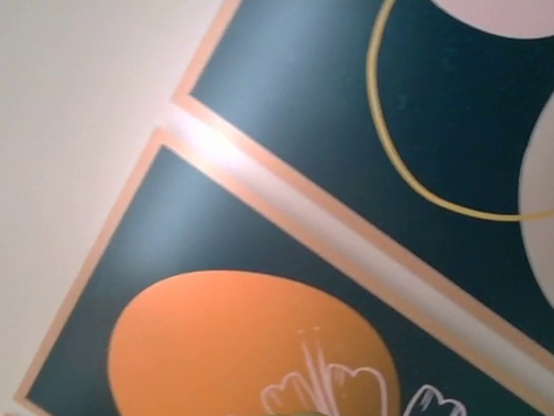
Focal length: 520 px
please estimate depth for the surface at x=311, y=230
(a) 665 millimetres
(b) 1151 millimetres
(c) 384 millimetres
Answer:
(c) 384 millimetres
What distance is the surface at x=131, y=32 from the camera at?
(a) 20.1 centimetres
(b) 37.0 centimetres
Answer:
(b) 37.0 centimetres
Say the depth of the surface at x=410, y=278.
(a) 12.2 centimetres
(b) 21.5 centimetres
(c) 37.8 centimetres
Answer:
(c) 37.8 centimetres
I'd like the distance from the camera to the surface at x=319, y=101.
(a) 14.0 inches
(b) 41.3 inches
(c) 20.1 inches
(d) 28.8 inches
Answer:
(a) 14.0 inches
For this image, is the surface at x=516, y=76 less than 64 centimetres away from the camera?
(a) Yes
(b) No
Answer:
(a) Yes
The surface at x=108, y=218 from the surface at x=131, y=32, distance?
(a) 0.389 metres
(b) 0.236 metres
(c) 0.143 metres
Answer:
(c) 0.143 metres
